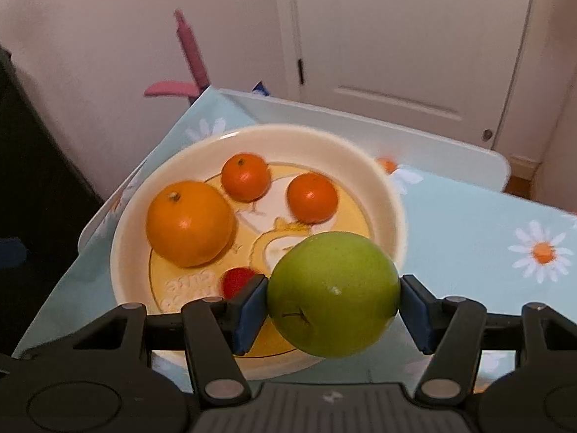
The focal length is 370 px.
the depth move for the green apple @ (332,297) to reach the orange @ (190,224), relative to the camera, is farther
toward the plate @ (371,208), the camera-relative depth direction for the green apple @ (332,297): farther
Left/right direction to push the orange @ (190,224) to the plate @ (371,208): right.
In this photo, the way the green apple @ (332,297) must go, left or right, to reach the orange @ (190,224) is left.
In image terms, the vertical direction the green apple @ (332,297) must move to reach the orange @ (190,224) is up.
